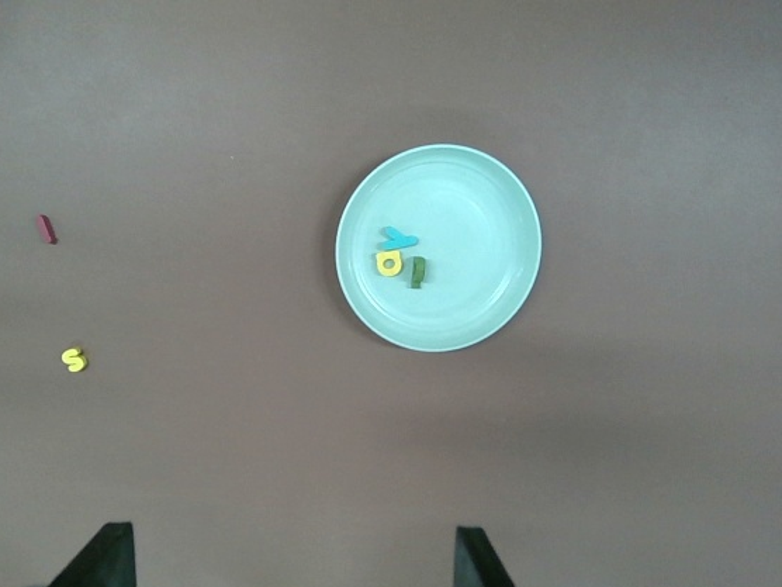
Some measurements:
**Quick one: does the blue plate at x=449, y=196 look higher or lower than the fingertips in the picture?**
higher

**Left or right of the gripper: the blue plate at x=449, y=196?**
right

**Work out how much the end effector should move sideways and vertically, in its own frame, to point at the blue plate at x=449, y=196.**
right 4.9in, up 6.1in

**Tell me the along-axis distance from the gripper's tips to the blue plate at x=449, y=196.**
about 15.2in

